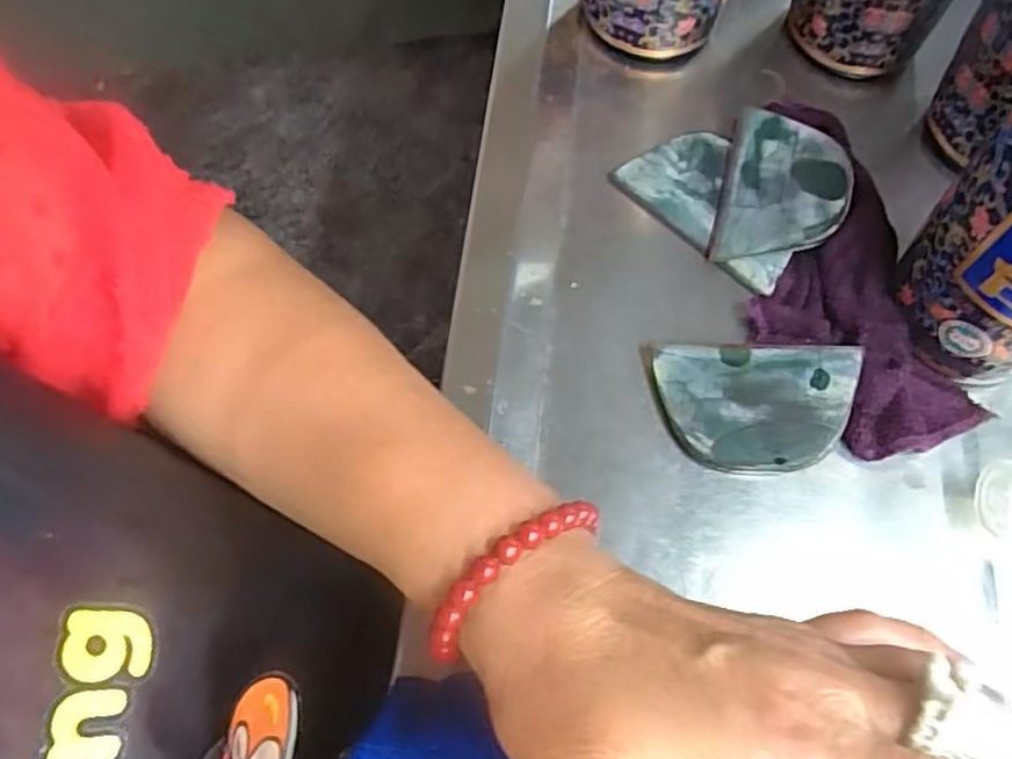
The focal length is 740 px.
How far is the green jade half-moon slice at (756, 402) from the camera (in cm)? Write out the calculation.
Edge pixels: (649, 375), (861, 375)
True span ≈ 9.2 cm
Span in the image = 861 - 649 = 212 px
Depth = focal length * true span / span in the image = 740 * 9.2 / 212 = 32.1 cm
